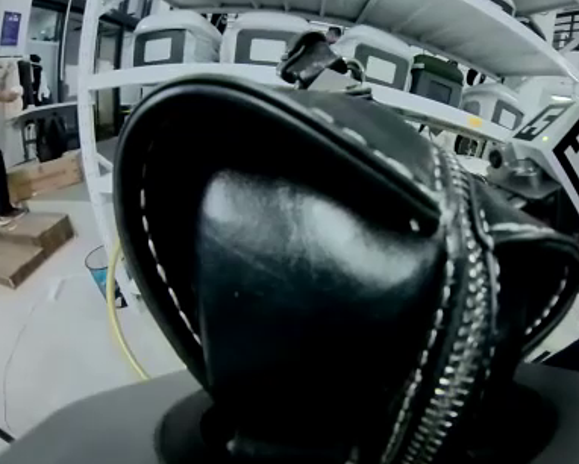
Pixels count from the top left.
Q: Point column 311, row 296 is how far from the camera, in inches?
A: 2.5 in
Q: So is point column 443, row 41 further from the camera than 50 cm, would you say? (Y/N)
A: Y
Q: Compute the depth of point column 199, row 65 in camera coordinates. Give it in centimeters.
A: 62.9 cm
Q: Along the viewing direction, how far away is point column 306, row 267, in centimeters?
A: 6.4 cm
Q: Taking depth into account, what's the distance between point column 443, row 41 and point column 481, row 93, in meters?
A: 0.380 m
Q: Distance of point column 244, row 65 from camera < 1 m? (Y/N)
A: Y
